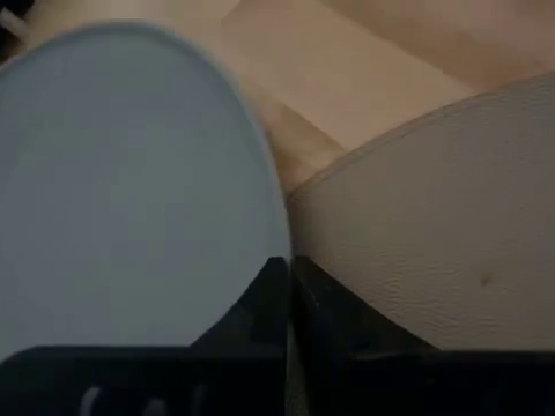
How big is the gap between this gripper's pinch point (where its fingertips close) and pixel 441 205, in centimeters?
4.7

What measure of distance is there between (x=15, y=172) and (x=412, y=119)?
0.190 m

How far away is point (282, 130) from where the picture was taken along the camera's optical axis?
139 millimetres

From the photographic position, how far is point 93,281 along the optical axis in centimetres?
15.2

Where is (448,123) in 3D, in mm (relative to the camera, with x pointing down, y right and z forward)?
(-26, 52, 117)

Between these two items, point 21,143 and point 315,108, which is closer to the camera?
point 315,108

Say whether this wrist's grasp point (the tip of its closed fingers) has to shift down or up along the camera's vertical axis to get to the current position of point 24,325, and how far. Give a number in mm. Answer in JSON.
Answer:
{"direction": "down", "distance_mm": 32}

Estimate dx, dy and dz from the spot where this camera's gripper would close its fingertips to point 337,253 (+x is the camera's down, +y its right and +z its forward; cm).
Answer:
(-0.6, 1.3, 0.7)

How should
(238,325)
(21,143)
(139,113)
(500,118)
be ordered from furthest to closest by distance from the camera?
(21,143), (139,113), (500,118), (238,325)

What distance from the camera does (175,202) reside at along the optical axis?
0.145 m

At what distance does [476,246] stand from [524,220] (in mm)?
14

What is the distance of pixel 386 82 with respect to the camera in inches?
5.12

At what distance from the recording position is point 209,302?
12.8cm

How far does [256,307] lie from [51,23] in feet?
0.806

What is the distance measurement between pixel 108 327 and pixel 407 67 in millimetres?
146

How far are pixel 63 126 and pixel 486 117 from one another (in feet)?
0.593

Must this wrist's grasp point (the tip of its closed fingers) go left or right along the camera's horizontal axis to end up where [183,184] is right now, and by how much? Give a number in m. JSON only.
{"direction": "left", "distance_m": 0.042}

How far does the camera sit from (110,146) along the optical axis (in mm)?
165

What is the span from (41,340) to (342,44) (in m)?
0.172

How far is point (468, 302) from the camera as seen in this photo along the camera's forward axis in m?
0.100

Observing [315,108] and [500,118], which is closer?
[500,118]

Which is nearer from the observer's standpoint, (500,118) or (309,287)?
(309,287)

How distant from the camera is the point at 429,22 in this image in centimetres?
13.1

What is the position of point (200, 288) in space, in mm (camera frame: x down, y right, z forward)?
(28, -27, 131)

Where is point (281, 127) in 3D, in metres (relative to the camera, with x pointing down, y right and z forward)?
(-0.030, 0.001, 0.140)

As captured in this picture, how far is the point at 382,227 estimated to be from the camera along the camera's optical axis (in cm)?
11.4

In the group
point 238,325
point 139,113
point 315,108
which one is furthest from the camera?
point 139,113
